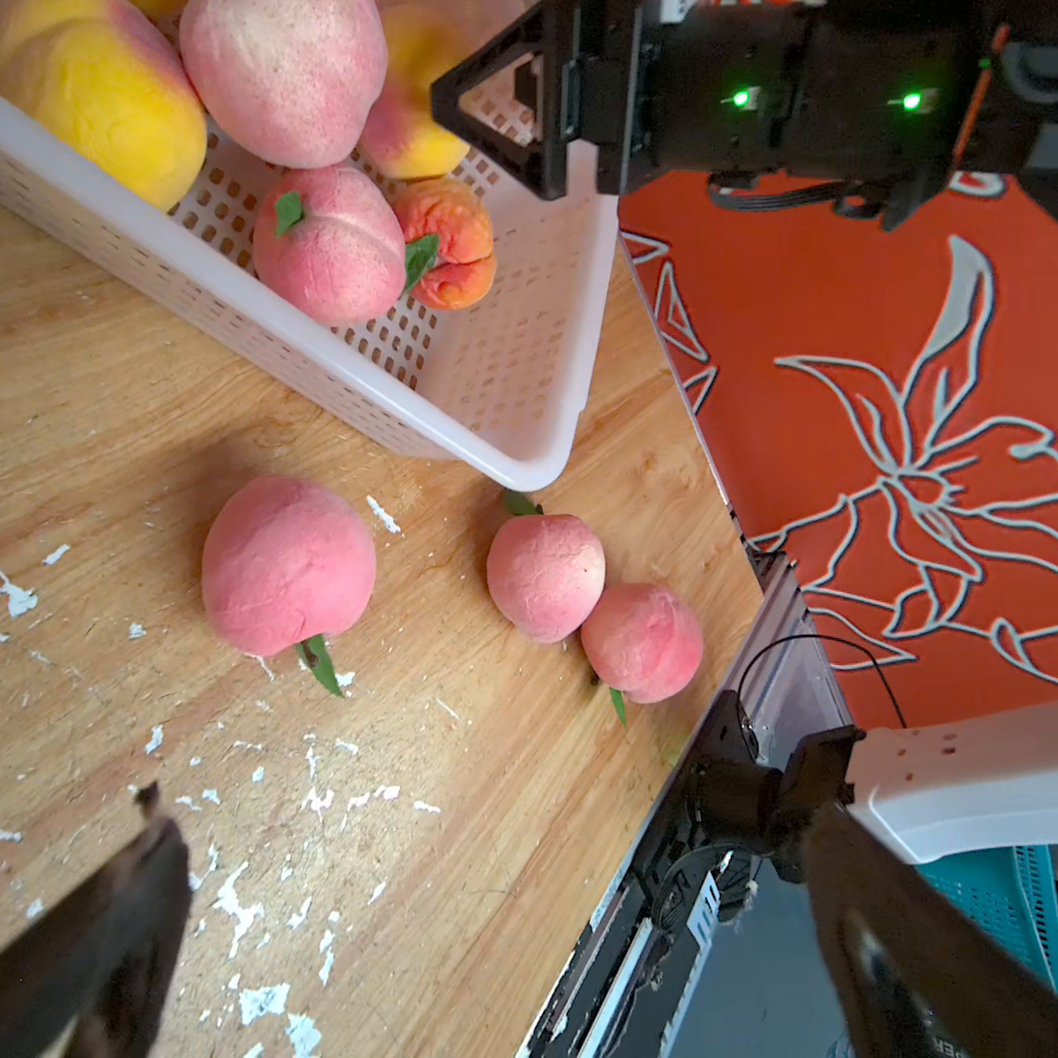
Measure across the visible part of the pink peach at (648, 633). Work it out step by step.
Physical span ≈ 7.3 cm
Opposite edges: (612, 686), (676, 595)
Apparent span = √((676 - 612)² + (686 - 595)²) = 111 px
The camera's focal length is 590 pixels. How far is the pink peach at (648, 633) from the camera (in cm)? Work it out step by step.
Distance = focal length · physical span / apparent span = 590 · 7.3 / 111 = 38.8 cm
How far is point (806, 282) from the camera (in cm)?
57.2
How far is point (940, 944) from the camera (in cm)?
6.6
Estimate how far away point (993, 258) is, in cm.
48.2
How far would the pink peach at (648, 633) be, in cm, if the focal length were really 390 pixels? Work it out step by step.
Distance = focal length · physical span / apparent span = 390 · 7.3 / 111 = 25.6 cm
